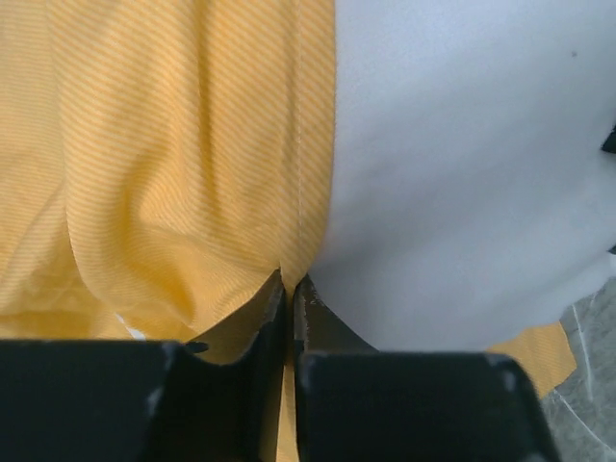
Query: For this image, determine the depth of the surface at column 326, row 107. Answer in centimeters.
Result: 11.6 cm or so.
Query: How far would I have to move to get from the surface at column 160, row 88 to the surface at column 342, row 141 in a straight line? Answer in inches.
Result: I get 2.3 in.
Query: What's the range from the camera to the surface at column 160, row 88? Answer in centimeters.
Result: Maybe 11.4 cm.
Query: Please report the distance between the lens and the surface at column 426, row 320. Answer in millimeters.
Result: About 162 mm.
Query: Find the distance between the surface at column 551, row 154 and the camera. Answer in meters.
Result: 0.140 m from the camera.
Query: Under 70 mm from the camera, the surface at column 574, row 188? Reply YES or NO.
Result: NO
